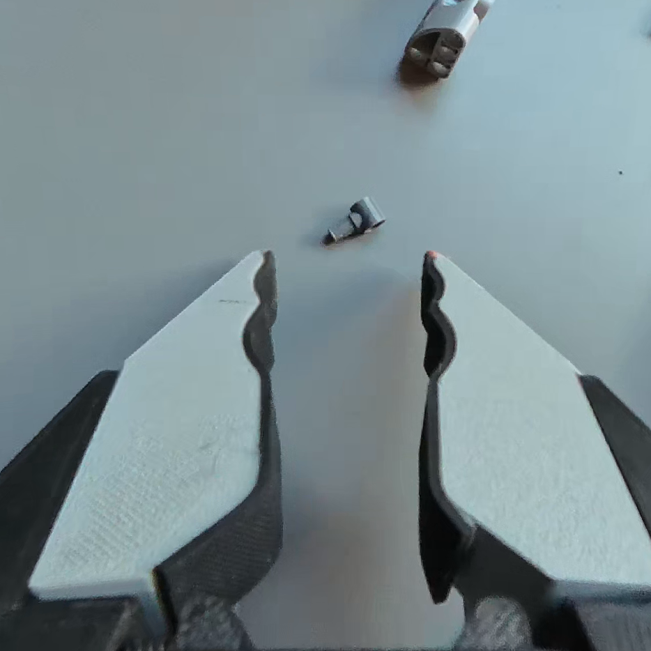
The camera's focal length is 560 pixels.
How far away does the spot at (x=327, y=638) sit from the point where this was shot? 5.9 inches.
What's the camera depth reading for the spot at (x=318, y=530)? 6.0 inches.
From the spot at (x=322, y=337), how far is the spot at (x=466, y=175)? 2.5 inches.
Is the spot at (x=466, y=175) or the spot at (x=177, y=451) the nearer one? The spot at (x=177, y=451).
